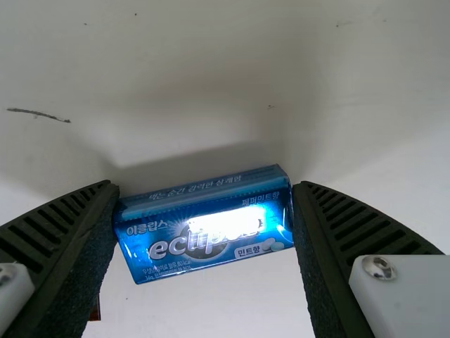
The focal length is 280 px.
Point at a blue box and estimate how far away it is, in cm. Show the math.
Pixel: (200, 224)
Edges: (196, 181), (216, 264)
Size in the image = sqrt((216 - 196)^2 + (264 - 181)^2) = 85 px
Real size: about 3.8 cm
Distance from the camera = focal length * real size / size in the image = 280 * 3.8 / 85 = 12.5 cm
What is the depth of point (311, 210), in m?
0.100
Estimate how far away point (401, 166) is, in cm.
14.1
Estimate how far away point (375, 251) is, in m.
0.079
